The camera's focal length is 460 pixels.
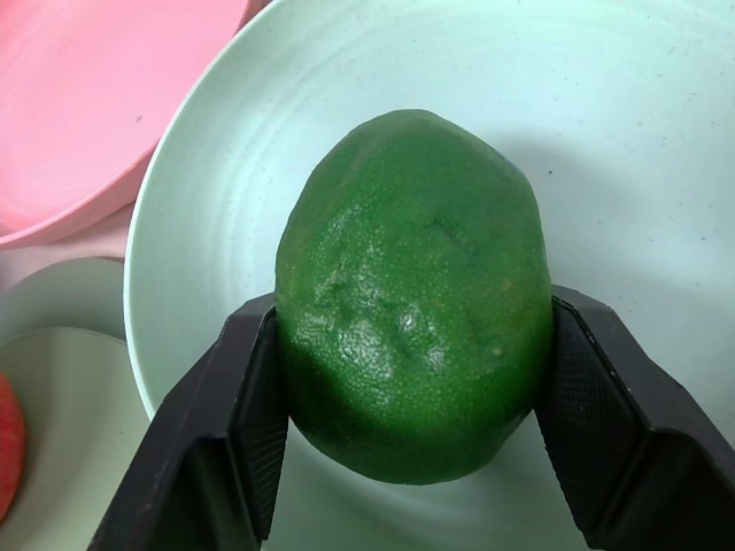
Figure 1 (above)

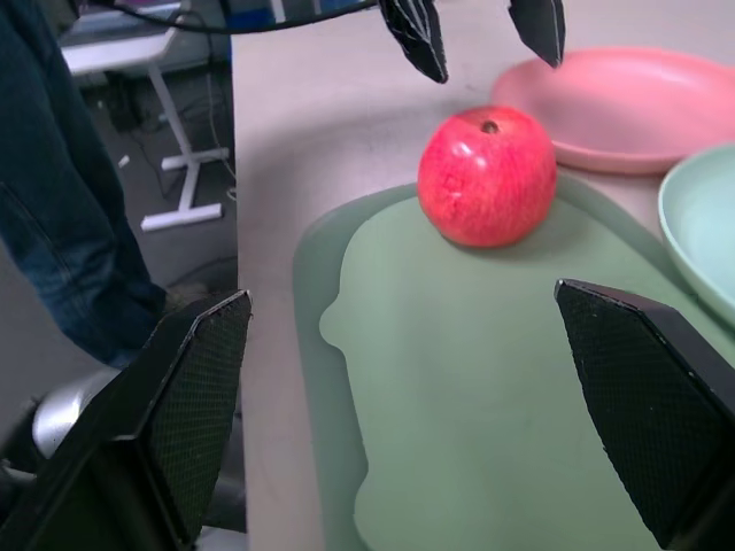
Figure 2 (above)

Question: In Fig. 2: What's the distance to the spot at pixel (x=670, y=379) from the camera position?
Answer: The distance from the camera to the spot at pixel (x=670, y=379) is 6.5 cm.

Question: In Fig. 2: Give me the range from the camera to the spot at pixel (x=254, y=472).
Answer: The image puts the spot at pixel (x=254, y=472) at a depth of 19.4 cm.

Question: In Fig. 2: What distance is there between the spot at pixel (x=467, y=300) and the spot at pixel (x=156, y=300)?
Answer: The 3D distance between the spot at pixel (x=467, y=300) and the spot at pixel (x=156, y=300) comes to 107.7 cm.

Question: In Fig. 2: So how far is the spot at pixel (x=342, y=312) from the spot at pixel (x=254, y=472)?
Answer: Straight-line distance, the spot at pixel (x=342, y=312) to the spot at pixel (x=254, y=472): 9.1 cm.

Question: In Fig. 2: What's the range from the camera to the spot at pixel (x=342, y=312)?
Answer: The camera sees the spot at pixel (x=342, y=312) at a depth of 24.7 cm.

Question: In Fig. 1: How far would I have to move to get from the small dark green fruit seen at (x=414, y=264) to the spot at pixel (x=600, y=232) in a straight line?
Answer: The distance from the small dark green fruit seen at (x=414, y=264) to the spot at pixel (x=600, y=232) is 7.2 cm.

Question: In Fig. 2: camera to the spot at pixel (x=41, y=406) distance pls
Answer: Measured from the camera, the spot at pixel (x=41, y=406) is 35.3 cm away.

